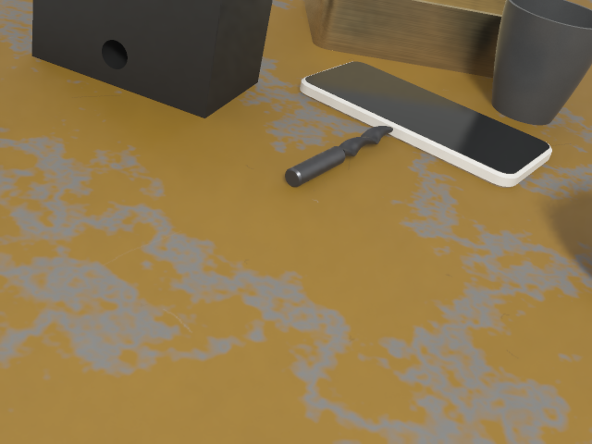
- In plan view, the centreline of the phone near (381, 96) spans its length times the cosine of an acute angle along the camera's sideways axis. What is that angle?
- ~37 deg.
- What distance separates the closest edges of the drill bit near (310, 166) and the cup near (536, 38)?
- ~10.2cm.
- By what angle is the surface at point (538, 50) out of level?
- ~82 deg.
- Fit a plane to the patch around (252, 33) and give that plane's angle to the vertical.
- ~0 deg.
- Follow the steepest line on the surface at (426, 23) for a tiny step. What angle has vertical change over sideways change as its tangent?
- ~90 deg.
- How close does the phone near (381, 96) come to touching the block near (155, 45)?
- ~2.5cm.
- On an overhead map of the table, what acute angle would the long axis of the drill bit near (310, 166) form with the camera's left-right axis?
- ~55 deg.
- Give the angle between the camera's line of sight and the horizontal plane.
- ~31 deg.
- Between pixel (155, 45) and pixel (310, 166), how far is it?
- ~10.8cm.
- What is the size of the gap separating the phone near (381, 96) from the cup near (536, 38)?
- ~2.9cm.
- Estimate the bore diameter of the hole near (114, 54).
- ~1.6cm.
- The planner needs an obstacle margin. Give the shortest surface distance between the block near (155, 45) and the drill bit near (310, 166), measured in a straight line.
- ~6.6cm.
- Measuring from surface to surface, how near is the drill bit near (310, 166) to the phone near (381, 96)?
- ~0.4cm.
